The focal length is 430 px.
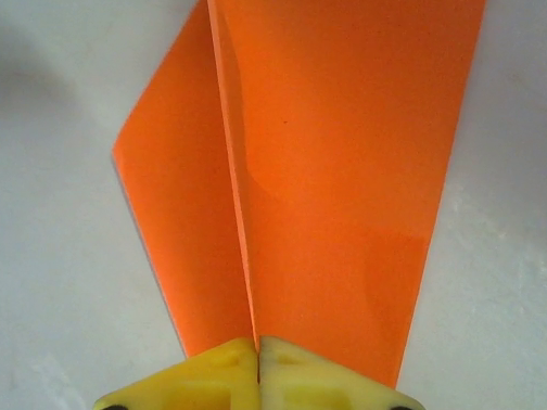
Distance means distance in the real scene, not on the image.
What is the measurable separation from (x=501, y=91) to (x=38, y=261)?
0.479ft

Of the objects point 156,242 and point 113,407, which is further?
point 156,242

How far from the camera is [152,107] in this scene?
0.140 m

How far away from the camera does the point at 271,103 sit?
132mm

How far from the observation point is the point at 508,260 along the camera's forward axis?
10.9cm

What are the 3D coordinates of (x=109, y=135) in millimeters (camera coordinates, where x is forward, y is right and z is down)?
(138, -54, -23)

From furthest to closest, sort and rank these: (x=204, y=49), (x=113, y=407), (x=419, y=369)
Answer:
(x=204, y=49), (x=419, y=369), (x=113, y=407)

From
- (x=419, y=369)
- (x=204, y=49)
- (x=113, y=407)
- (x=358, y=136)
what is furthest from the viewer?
(x=204, y=49)

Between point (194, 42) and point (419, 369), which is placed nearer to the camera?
point (419, 369)

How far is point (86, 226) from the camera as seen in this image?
0.126 meters

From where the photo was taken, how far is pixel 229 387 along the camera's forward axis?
2.75 inches

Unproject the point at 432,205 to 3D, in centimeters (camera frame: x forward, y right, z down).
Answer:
(11.6, 4.3, 0.0)

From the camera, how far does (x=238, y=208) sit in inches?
4.78

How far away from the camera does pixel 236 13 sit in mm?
147

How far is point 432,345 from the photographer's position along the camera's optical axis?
103 mm

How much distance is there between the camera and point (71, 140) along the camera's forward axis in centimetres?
13.9

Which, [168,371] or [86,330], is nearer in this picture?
[168,371]

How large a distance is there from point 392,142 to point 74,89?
109mm

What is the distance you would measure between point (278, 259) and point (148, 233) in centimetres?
3.9

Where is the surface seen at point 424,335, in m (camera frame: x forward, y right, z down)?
(0.104, 0.037, 0.032)

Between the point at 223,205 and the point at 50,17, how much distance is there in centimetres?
11.1

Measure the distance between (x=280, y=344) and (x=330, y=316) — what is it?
26 millimetres

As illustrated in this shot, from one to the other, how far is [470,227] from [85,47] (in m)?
0.143
